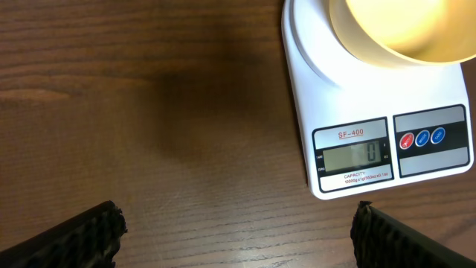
Input: Left of the end effector or right of it, where's the blue MODE button at [439, 133]?
Output: Right for the blue MODE button at [439, 133].
Input: Please give the horizontal and the vertical move that line up the jaws with the pale yellow bowl at [397, 33].
Output: Needs 12.8 cm right and 6.0 cm up to point at the pale yellow bowl at [397, 33].
Input: Please say distance from gripper finger tip until the white scale at [384, 116].
Output: About 17.4 cm from the white scale at [384, 116].
Input: how far forward must the claw go to be level with the blue MODE button at [439, 133]
Output: About 11.9 cm.
Input: How far must the jaws travel forward to reach the level of the pale yellow bowl at [397, 33]?
Output: 13.9 cm in the pointing direction.
